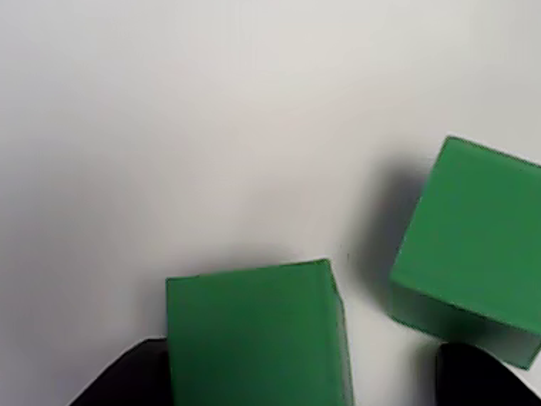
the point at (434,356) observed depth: 0.118 meters
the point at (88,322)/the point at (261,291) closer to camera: The point at (261,291)
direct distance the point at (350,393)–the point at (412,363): 0.013 meters
